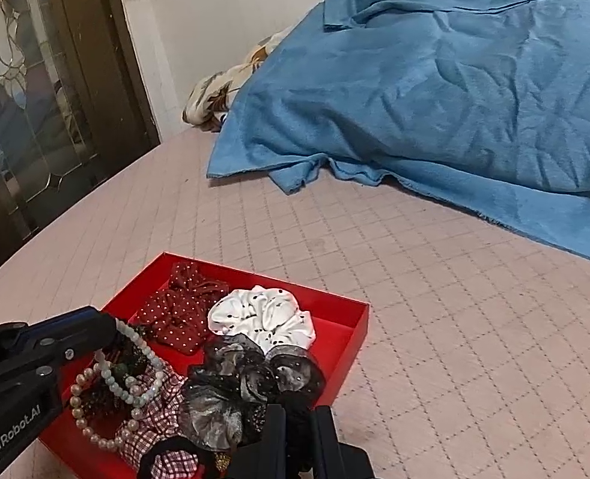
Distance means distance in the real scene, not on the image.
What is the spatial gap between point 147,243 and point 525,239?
0.499 m

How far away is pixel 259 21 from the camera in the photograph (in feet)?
2.914

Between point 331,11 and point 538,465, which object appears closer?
point 538,465

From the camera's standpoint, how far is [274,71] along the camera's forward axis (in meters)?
0.671

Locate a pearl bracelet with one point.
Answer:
(82, 416)

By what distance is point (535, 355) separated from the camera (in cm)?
26.7

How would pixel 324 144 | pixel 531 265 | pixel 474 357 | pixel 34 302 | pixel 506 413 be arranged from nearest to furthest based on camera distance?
pixel 506 413, pixel 474 357, pixel 531 265, pixel 34 302, pixel 324 144

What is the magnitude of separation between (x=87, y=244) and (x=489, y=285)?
0.559 meters

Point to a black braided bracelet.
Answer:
[298, 448]

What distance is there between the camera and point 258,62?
0.748 meters

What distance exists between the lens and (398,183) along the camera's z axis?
21.64 inches

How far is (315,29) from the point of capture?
716mm

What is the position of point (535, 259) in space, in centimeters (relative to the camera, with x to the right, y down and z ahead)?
(28.2, 0.9, 36.9)

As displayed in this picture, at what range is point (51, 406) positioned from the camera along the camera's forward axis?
0.102 metres

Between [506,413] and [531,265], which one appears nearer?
[506,413]

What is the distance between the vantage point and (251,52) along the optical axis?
32.00 inches

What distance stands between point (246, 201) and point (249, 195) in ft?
0.067

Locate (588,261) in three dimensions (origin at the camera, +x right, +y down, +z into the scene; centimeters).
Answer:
(36.8, 0.4, 35.8)

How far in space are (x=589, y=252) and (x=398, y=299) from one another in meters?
0.287
